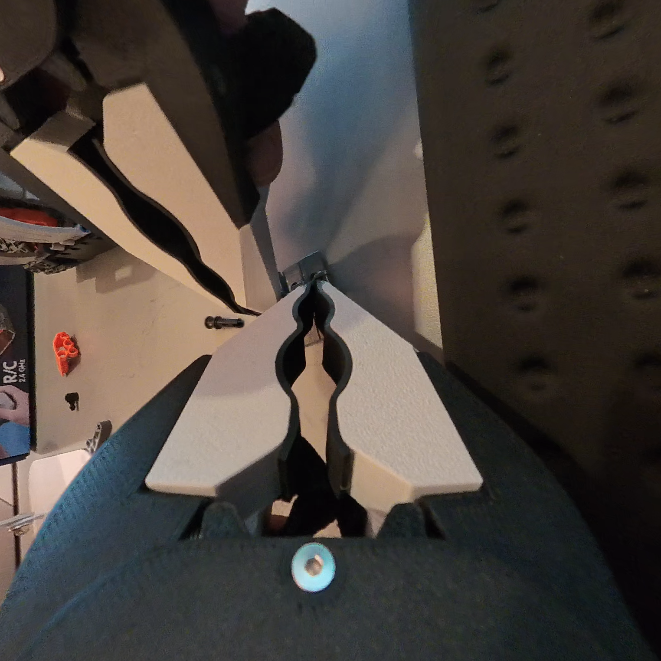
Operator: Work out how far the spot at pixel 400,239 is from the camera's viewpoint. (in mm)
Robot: 139mm
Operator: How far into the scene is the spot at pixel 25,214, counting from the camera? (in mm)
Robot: 196mm
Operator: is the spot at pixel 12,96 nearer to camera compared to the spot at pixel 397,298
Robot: Yes
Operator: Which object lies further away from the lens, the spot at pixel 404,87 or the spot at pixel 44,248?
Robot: The spot at pixel 44,248
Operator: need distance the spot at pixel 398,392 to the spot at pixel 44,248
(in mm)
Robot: 272mm
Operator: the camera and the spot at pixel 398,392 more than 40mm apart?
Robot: Yes
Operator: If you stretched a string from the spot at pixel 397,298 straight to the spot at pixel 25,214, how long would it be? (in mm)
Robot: 220mm
